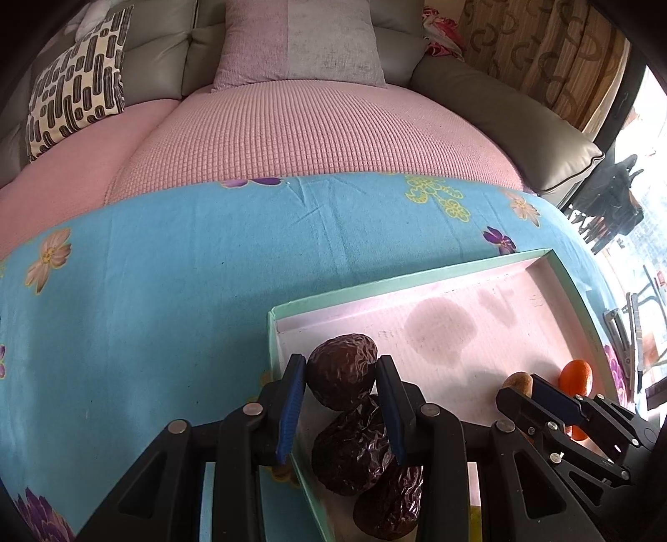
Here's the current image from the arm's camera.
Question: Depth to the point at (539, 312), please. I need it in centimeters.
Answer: 19.0 cm

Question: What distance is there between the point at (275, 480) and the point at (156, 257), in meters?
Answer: 0.171 m

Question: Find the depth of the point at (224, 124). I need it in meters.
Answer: 0.272 m

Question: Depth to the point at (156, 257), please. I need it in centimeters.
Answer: 15.6 cm

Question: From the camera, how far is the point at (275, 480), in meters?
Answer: 0.106 m

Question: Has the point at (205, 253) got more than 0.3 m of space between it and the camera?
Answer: no

